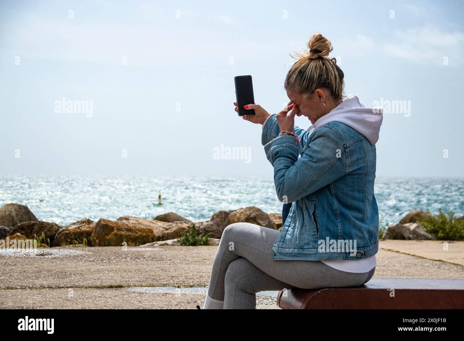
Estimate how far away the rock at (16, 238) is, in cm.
843.0
